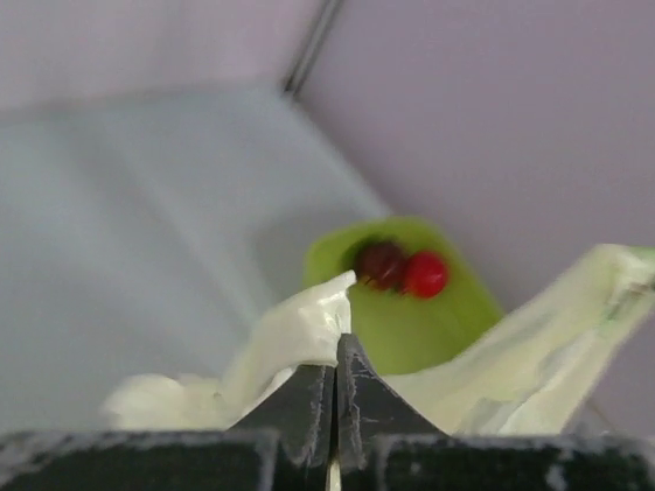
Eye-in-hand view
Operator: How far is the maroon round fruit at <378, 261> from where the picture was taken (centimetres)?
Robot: 73.2cm
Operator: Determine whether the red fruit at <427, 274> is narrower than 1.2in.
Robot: no
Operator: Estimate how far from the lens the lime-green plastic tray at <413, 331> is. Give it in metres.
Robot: 0.763m
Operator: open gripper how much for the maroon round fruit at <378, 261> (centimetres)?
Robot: 7.6cm
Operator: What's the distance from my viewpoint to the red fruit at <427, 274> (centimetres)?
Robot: 75.6cm
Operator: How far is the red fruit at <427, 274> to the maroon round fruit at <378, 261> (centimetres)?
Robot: 8.1cm
